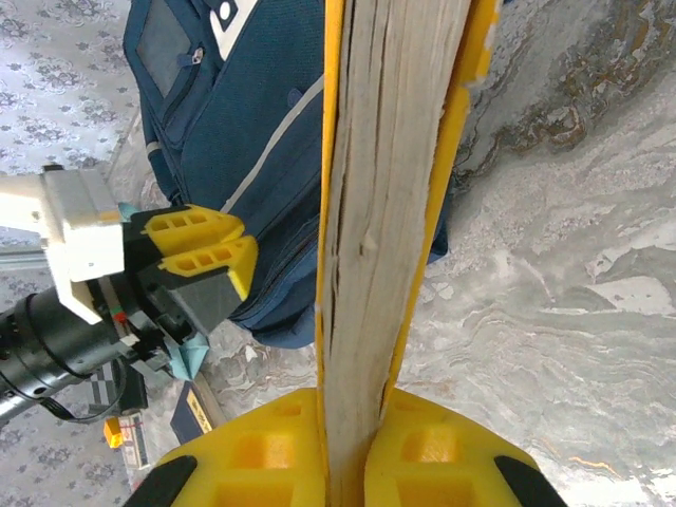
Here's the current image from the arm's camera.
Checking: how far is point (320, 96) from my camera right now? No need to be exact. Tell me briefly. It's about 266 millimeters away.
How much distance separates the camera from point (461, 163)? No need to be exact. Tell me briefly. Its depth is about 273 millimeters.
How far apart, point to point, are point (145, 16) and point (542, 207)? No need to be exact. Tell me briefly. I'd say 452 millimeters.
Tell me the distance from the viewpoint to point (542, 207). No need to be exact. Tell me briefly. It's about 240 millimeters away.
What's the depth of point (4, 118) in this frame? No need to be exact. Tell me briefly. Depth: 584 millimeters.
